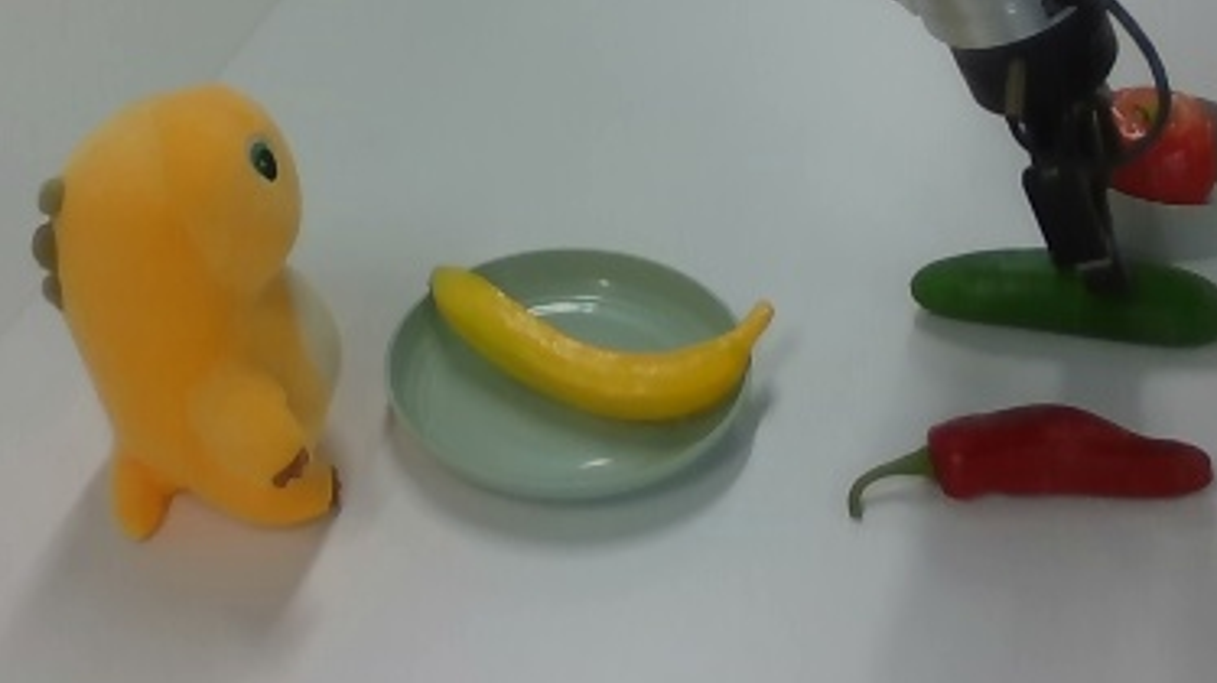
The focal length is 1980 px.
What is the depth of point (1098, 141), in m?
0.998
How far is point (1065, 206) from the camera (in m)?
0.974
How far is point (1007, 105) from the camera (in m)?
0.983
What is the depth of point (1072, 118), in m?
0.986
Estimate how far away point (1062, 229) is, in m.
0.982
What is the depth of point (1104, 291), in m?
1.026
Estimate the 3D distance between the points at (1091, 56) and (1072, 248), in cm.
9.9
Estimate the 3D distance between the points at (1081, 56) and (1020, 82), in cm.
3.1
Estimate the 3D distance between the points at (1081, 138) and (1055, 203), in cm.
4.4
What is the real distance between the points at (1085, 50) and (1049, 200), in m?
0.075
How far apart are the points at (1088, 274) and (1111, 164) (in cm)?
10.2
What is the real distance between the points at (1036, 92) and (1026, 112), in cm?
1.4
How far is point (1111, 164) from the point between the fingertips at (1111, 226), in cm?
4.4
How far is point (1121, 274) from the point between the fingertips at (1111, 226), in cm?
5.1
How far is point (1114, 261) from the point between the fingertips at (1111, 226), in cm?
5.5
